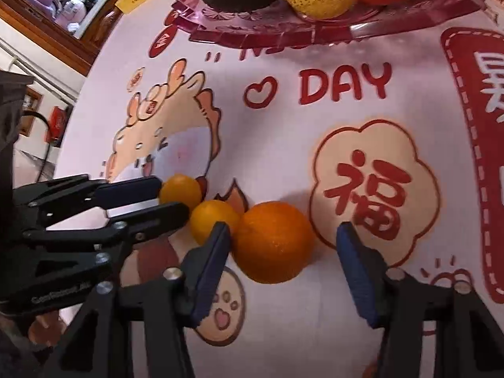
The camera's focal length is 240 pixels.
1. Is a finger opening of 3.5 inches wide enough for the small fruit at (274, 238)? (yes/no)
Yes
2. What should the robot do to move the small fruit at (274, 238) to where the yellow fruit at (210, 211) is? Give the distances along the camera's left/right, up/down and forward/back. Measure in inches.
1.5 inches to the left; 0.2 inches up; 1.3 inches forward
